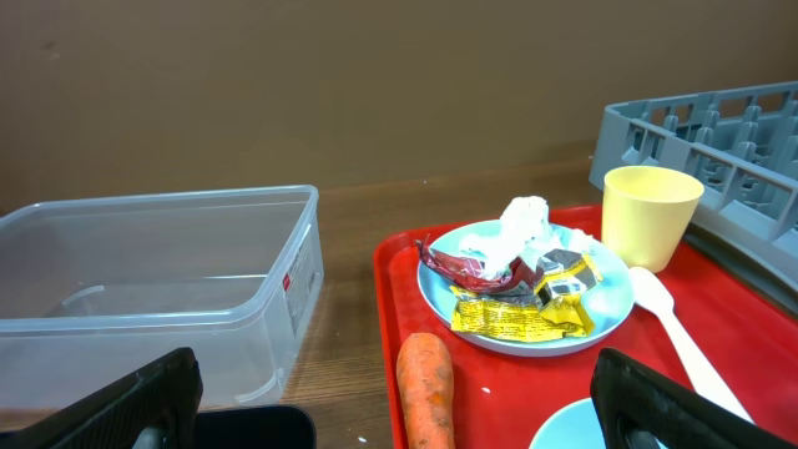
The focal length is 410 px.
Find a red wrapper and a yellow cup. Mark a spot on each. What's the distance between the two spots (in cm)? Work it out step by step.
Red wrapper: pixel (458, 268), depth: about 35.4 cm
Yellow cup: pixel (646, 231), depth: about 34.3 cm
Difference in the image plane: about 16.3 cm
Depth difference = 35.4 - 34.3 = 1.1 cm
Distance = sqrt(difference in the image plane^2 + depth difference^2) = sqrt(16.3^2 + 1.1^2) = 16.3 cm
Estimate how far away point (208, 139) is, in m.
0.560
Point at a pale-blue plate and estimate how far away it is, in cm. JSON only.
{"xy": [607, 299], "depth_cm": 32.9}
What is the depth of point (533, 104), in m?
0.593
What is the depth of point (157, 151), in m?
0.561
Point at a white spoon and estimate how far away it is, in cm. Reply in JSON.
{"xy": [652, 297], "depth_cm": 32.7}
